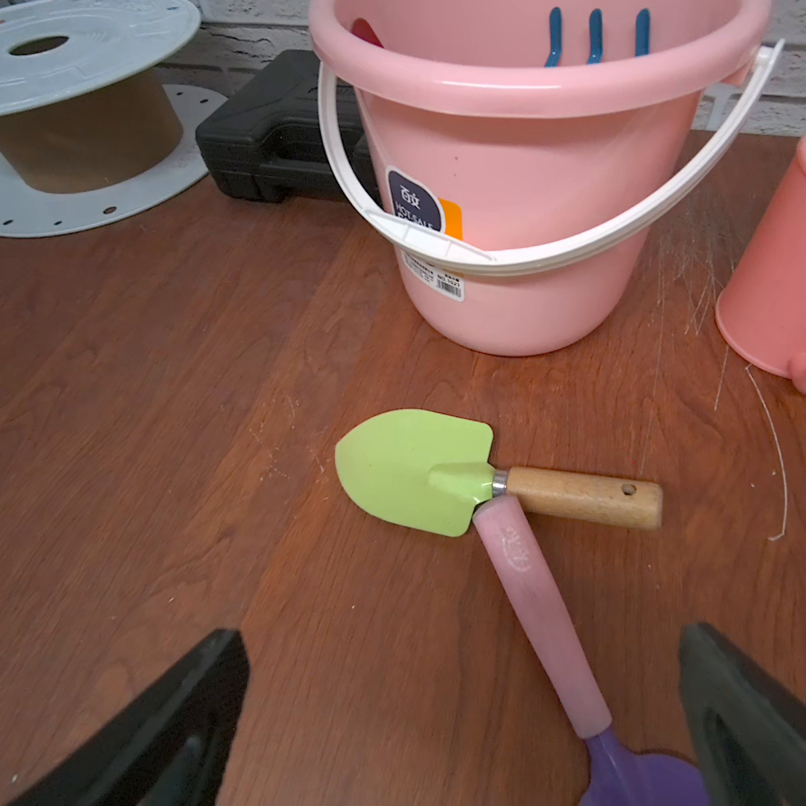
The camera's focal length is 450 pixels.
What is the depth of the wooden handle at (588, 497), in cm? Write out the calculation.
Physical span ~ 7.9 cm
Edge pixels: (506, 486), (661, 508)
Span in the image = sqrt((661 - 506)**2 + (508 - 486)**2) = 157 px
Depth = focal length * physical span / span in the image = 450 * 7.9 / 157 = 22.6 cm
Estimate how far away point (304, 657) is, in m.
0.227
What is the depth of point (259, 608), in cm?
24.1
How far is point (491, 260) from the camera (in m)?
0.218
